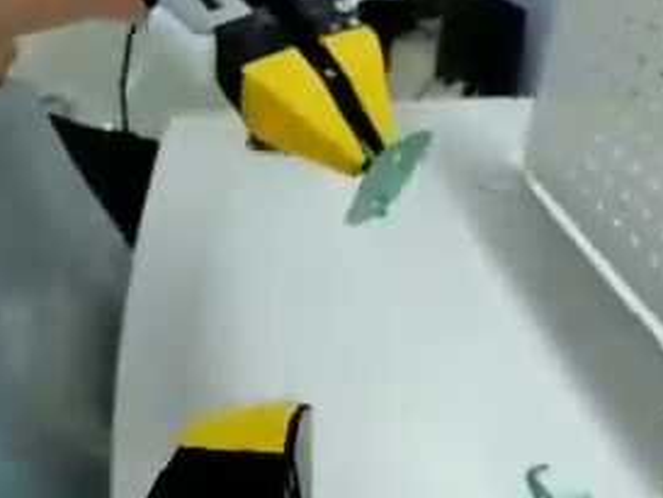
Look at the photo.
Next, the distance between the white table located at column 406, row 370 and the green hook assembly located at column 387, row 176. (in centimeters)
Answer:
about 20 cm
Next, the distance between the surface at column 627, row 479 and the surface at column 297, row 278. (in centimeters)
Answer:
about 27 cm
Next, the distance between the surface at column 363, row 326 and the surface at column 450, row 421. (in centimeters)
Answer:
about 10 cm
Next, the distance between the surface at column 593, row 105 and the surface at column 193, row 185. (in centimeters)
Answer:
about 39 cm
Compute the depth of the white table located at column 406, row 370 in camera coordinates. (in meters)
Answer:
about 0.33 m
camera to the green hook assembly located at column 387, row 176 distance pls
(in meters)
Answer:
about 0.15 m
